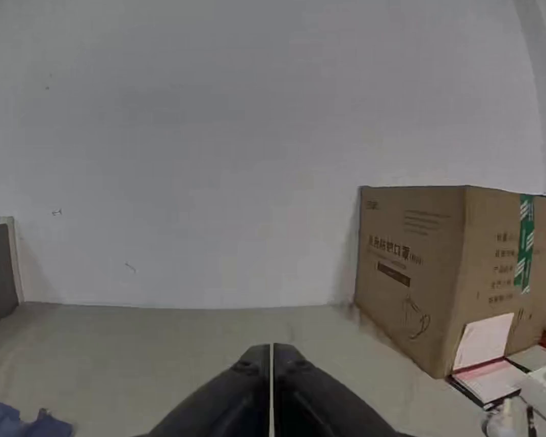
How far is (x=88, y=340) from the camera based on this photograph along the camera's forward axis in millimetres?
739

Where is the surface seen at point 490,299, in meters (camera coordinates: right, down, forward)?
(0.569, 0.204, 0.599)

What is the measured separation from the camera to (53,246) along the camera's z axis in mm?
988

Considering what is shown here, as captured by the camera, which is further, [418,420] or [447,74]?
[447,74]

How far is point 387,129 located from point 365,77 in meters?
0.241

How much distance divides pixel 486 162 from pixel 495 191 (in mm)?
920

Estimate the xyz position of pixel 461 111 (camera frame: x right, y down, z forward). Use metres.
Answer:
(0.940, -0.541, 1.192)

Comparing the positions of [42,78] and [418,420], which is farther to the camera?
[42,78]

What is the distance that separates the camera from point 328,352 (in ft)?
2.555

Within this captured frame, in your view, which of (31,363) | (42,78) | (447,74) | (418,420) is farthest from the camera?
(447,74)

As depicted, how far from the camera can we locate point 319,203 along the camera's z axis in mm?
1138

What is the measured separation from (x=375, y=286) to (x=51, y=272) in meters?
1.330

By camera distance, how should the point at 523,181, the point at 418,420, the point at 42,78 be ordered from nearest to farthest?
the point at 418,420 → the point at 42,78 → the point at 523,181

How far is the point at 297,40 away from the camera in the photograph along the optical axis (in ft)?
3.452

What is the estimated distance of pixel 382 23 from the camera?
3.574ft

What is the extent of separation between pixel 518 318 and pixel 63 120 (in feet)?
5.791

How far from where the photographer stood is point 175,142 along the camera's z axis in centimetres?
103.3

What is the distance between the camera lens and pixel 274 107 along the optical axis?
1.073 m

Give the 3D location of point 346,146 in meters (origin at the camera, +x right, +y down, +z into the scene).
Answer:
(0.298, -0.294, 1.129)

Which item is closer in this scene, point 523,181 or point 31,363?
point 31,363

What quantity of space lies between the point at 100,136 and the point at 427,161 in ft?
4.568

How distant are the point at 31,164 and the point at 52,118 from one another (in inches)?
8.46

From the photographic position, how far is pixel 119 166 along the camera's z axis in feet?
3.310
